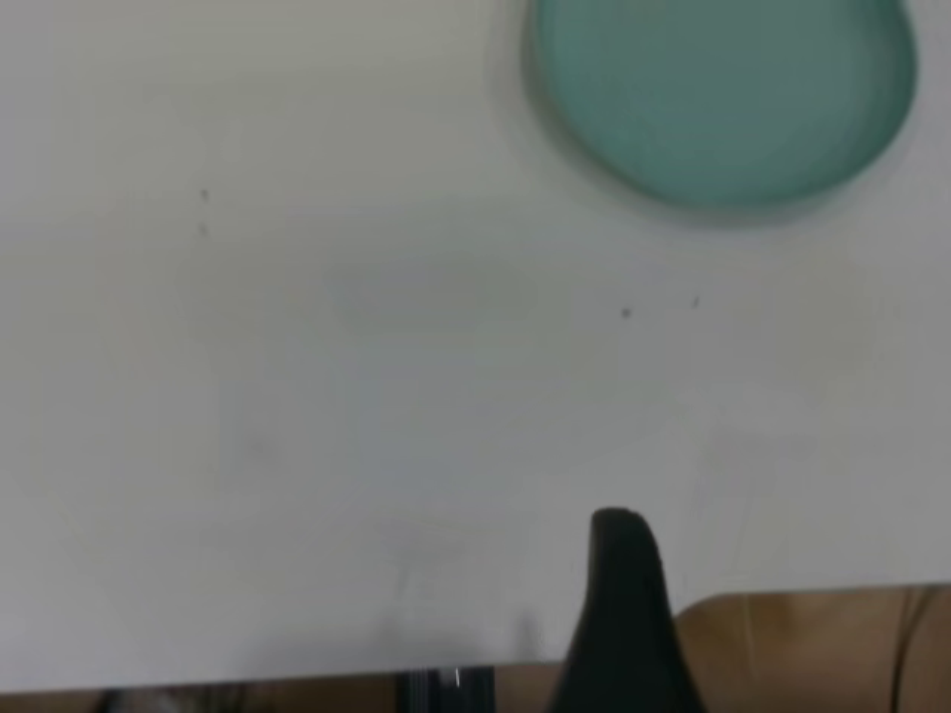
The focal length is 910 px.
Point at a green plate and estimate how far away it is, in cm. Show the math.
Location: (725, 91)
Edges: (550, 106), (910, 106)
Apparent size = 910 - 550 = 360 px
Physical size ≈ 18.1 cm
Distance = focal length · physical size / apparent size = 910 · 18.1 / 360 = 45.8 cm
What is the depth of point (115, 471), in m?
0.398
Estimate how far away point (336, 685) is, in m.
0.386
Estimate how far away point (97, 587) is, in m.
0.385
